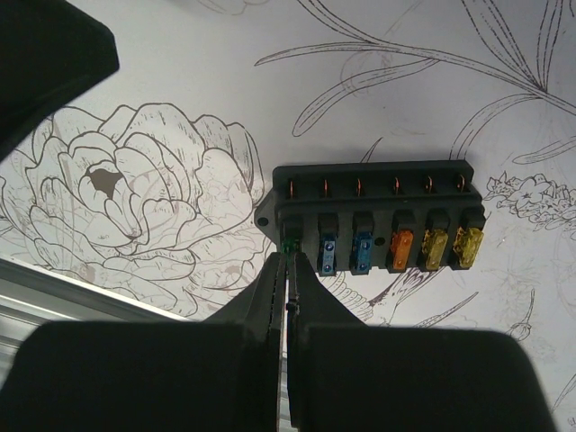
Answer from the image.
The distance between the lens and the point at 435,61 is 14.4 centimetres.
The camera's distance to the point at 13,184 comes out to 16.6 centimetres.
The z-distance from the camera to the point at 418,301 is 22.5 centimetres.
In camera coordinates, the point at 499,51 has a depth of 14.2 centimetres.
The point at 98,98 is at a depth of 14.6 centimetres.
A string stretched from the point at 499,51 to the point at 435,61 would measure 2.6 centimetres.
